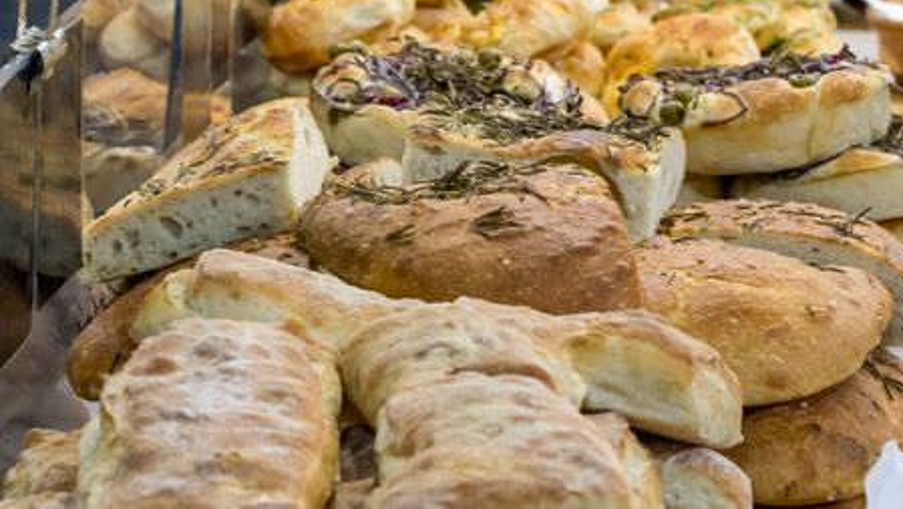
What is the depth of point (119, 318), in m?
1.802
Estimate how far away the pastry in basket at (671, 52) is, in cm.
359.8
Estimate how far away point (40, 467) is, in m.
1.315
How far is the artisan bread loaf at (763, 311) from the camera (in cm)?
176.6
